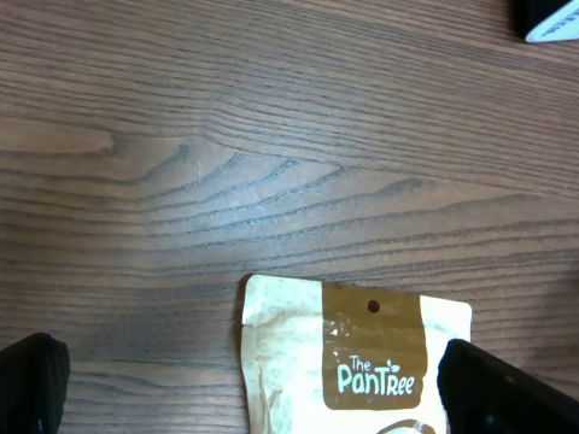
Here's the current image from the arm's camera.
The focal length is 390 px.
Input: Quick one: lateral offset from the jaws to the snack bag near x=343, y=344 in centimeters? Count right as positive.
Output: +5
Input: Approach-axis distance from fingertips to the snack bag, please. Give it in centimeters.
Output: 9
